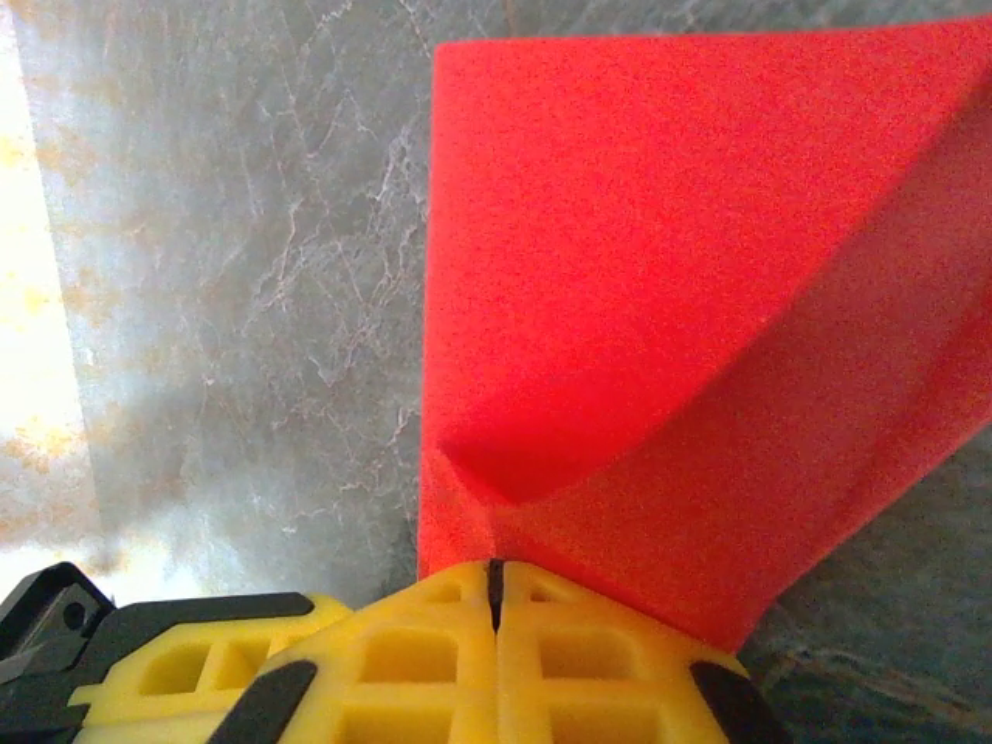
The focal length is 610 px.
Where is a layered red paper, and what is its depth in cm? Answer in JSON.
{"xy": [707, 341], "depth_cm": 6.2}
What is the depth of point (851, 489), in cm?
5.5
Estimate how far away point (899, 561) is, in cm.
5.4
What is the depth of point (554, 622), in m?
0.073
